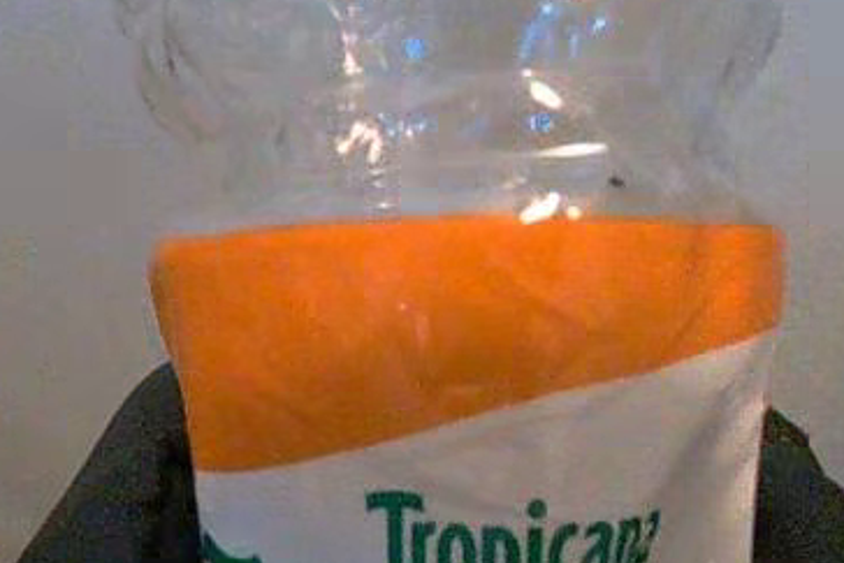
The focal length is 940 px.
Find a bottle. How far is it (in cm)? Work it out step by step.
Pixel: (427, 496)
Endpoints: (165, 335), (770, 335)
Span in the image = 770 - 165 = 605 px
Real span: about 4.1 cm
Depth = focal length * real span / span in the image = 940 * 4.1 / 605 = 6.4 cm
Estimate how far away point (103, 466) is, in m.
0.077
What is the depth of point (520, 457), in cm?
5.8
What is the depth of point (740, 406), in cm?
6.2
